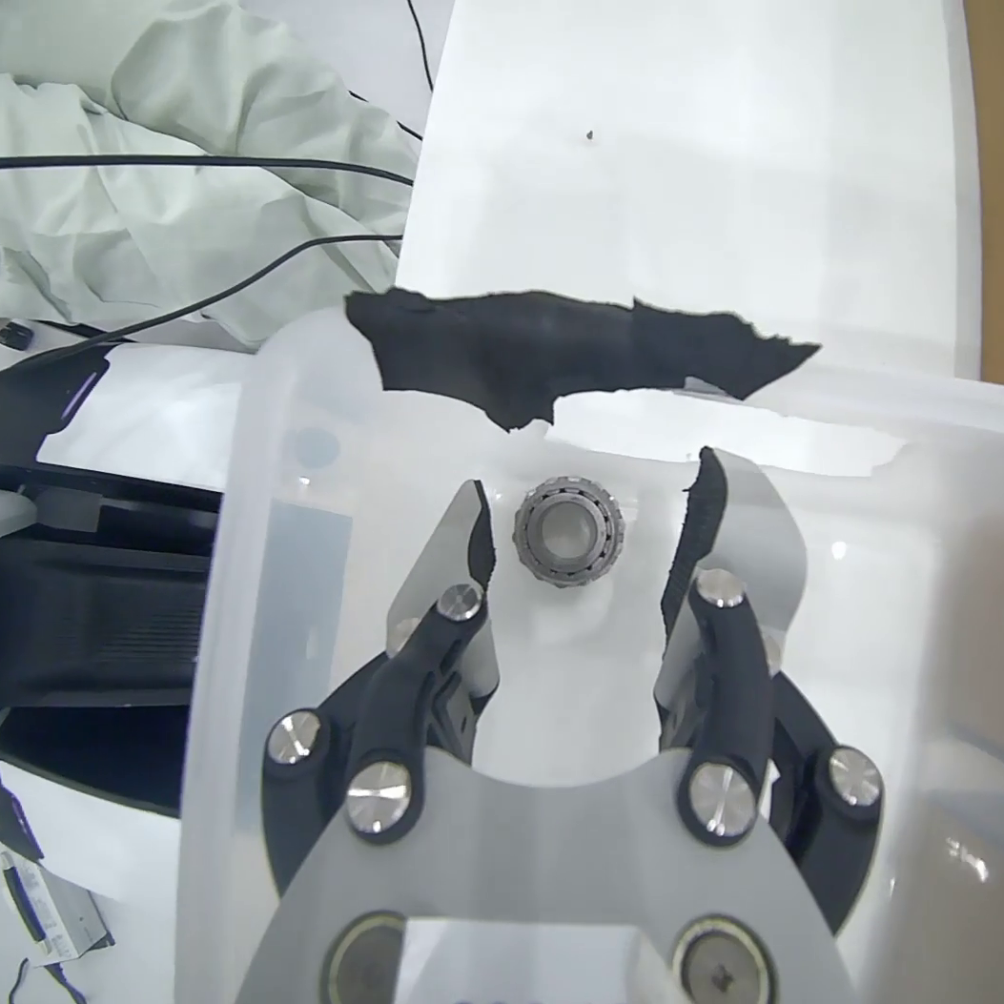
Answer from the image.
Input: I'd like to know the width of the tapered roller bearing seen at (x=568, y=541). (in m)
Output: The real-world width of the tapered roller bearing seen at (x=568, y=541) is close to 0.036 meters.
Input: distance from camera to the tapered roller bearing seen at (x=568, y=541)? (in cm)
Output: The z-distance from the camera to the tapered roller bearing seen at (x=568, y=541) is 15.1 centimeters.
